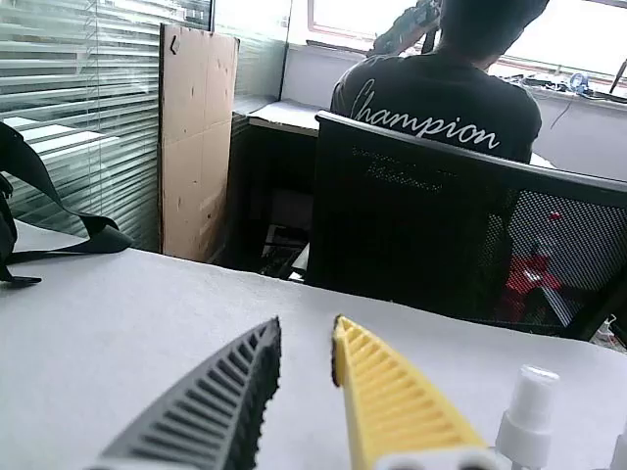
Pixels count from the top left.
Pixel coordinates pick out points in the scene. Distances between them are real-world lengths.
[request] How far are the spot at pixel (92, 338) and the spot at pixel (86, 417) from each other? Round it.
[reply] about 0.09 metres
[request] Which one is closer up, the spot at pixel (143, 323) or the spot at pixel (8, 378)?
[reply] the spot at pixel (8, 378)
[request] depth of the spot at pixel (123, 277)
Round it.
[reply] about 0.48 metres
[request] What is the distance between the camera and the spot at pixel (92, 338)? Round it.
[reply] about 0.39 metres
